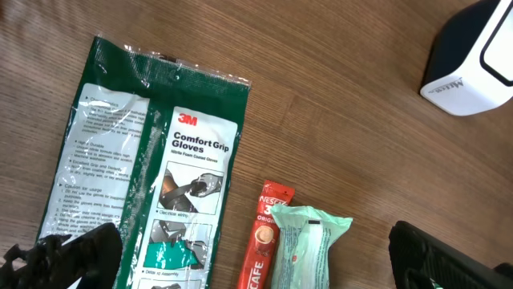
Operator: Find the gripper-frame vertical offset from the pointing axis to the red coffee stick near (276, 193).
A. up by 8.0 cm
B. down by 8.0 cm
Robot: B
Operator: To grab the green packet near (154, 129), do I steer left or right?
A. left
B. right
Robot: A
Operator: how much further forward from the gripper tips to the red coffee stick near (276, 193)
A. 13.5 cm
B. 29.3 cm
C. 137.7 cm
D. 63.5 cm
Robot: A
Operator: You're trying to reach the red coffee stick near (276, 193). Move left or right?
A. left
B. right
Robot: B
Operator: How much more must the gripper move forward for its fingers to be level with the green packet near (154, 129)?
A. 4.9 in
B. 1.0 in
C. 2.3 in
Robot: A
